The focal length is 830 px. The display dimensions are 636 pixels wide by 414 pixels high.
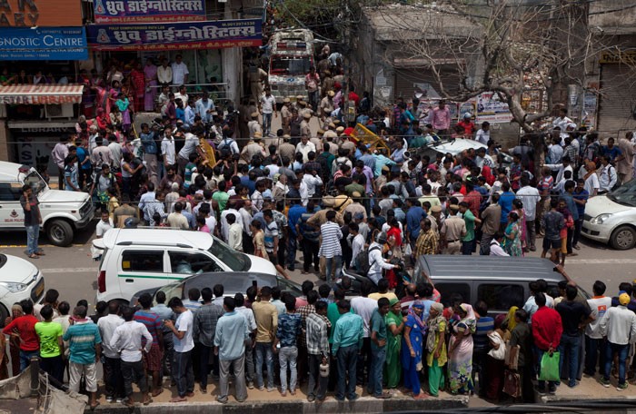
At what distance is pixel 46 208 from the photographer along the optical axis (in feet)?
57.6

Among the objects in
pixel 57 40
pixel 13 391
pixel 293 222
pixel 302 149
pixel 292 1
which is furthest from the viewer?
pixel 292 1

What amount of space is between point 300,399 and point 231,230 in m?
4.65

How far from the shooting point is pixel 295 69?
2955 centimetres

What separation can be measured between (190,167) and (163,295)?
7.23m

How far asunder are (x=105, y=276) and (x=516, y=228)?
24.0 ft

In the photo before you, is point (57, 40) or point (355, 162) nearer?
point (355, 162)

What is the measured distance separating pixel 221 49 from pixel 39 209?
8.99m

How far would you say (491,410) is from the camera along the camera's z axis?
492cm

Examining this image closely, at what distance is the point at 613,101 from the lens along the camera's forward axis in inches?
957

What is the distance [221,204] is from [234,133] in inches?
286

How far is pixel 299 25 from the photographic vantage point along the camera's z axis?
35719 mm

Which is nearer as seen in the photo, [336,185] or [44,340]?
[44,340]

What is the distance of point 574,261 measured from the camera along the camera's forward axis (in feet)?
55.9

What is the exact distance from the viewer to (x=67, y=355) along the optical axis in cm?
1067

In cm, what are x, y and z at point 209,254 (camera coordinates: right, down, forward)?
(-175, 77, 1334)

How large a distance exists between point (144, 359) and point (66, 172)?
30.6ft

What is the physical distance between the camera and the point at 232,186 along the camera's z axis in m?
16.9

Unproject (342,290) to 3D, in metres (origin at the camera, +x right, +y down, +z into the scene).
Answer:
(0.32, 1.10, 10.86)

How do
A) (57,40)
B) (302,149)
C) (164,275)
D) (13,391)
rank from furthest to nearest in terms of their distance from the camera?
(57,40) → (302,149) → (164,275) → (13,391)

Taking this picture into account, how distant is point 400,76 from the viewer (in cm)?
2545

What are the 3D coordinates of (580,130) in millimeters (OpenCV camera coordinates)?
(6723, -1969, 21250)
